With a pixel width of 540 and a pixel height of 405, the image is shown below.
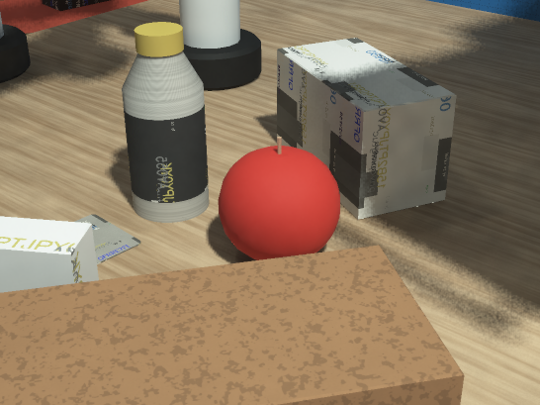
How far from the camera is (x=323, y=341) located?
0.335 m

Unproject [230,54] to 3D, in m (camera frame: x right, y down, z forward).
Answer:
(-0.035, -0.133, 0.748)

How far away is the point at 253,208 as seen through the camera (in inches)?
18.27

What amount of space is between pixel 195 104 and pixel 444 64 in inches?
14.89

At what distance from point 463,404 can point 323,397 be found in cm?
11.5

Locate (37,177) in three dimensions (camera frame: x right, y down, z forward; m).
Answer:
(-0.172, -0.018, 0.607)

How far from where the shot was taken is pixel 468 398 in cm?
39.7

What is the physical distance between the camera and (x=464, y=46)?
87.0 centimetres

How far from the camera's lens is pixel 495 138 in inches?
26.12

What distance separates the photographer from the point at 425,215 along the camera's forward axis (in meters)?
0.554

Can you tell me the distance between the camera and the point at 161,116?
1.677 ft

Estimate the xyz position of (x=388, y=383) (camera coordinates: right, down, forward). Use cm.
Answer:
(4.5, 6.9, 31.2)

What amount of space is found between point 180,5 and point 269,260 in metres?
0.433

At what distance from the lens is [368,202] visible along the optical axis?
0.545m

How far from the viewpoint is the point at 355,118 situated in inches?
20.61
